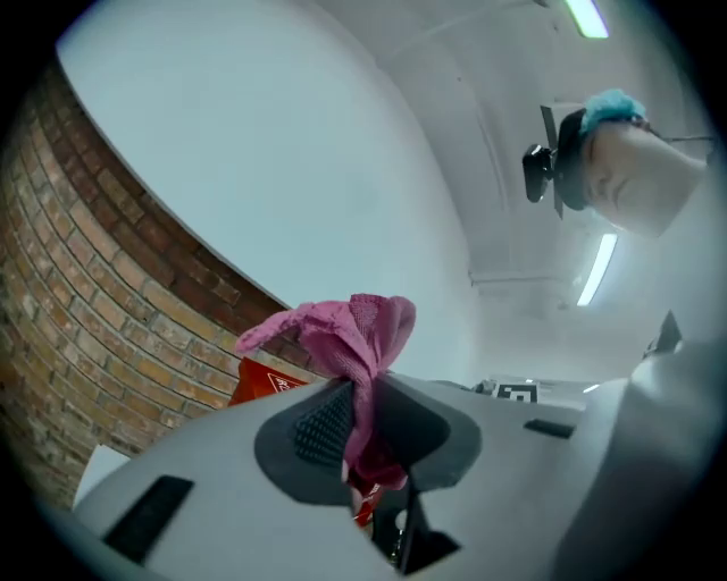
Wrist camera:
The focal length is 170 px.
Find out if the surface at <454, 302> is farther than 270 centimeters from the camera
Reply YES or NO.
NO.

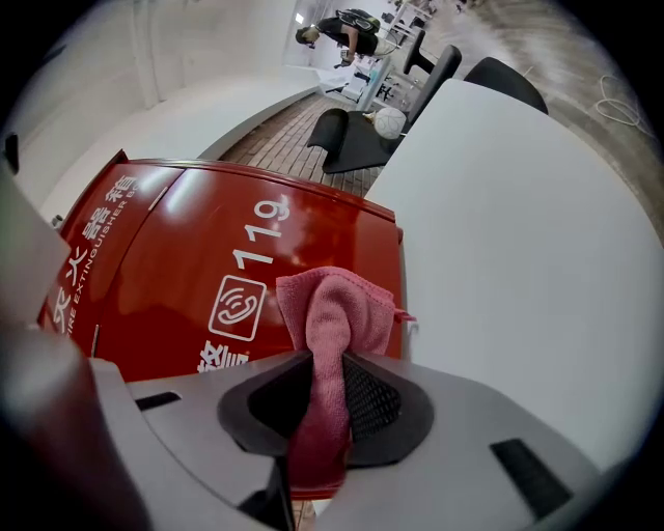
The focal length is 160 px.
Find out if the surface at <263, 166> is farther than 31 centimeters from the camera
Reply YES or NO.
YES.

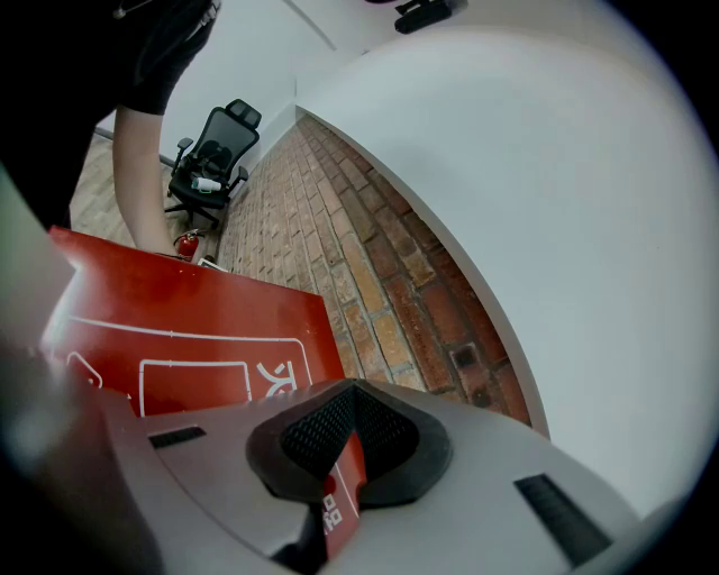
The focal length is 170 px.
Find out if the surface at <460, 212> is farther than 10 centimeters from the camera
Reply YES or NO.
YES.

